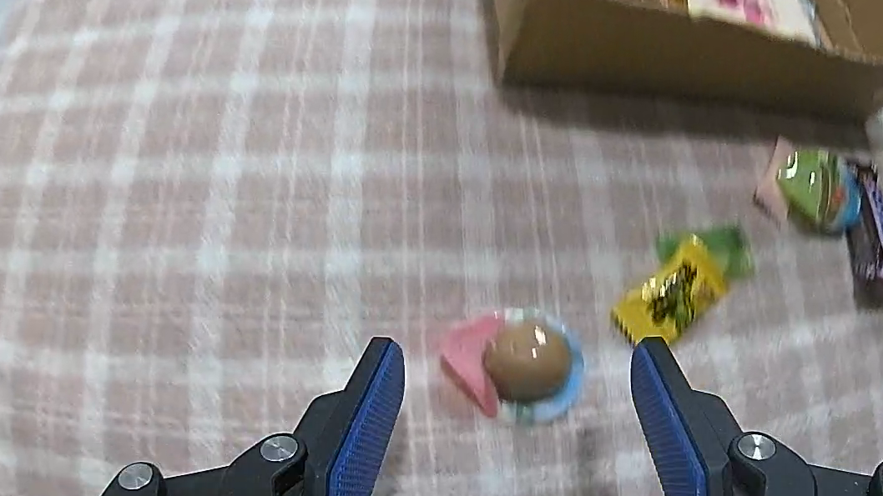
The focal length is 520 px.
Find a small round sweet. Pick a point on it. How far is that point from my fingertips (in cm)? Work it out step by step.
Where the fingertips would meet: pixel (517, 349), depth ≈ 13.1 cm
Small round sweet: pixel (529, 359), depth ≈ 16.0 cm
Forward = object depth - fingertip depth = 16.0 - 13.1 = 2.9 cm
Right of the fingertips ≈ 0.4 cm
Down from the fingertips ≈ 1.1 cm
Straight-line distance = sqrt(forward^2 + right^2 + down^2) = sqrt(2.9^2 + 0.4^2 + 1.1^2) = 3.1 cm
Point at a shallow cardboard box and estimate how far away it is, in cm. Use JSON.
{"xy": [562, 36], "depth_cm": 18.7}
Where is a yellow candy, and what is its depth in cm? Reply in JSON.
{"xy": [687, 284], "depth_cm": 19.0}
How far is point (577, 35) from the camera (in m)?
0.186
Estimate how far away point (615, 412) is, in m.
0.173
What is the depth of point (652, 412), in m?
0.102
